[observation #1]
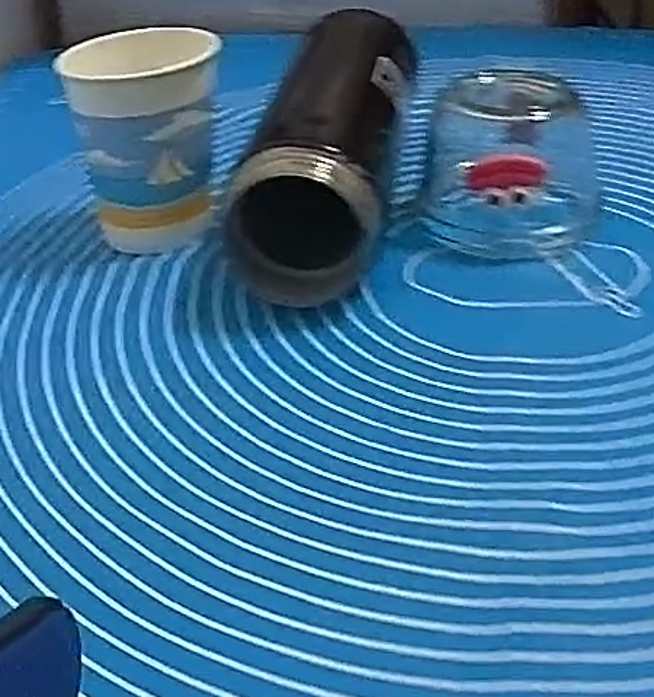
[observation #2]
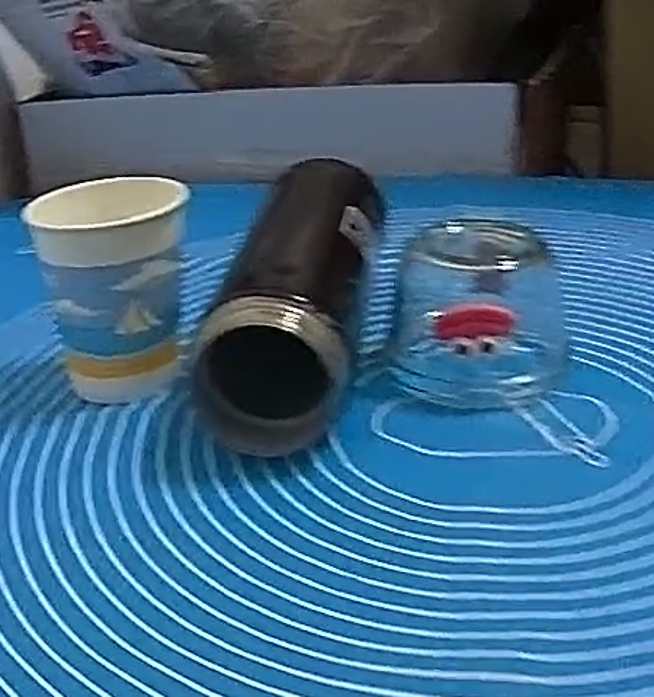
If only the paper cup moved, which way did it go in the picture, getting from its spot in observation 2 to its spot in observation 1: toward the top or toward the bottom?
Toward the top.
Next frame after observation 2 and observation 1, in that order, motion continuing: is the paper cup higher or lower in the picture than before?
Higher.
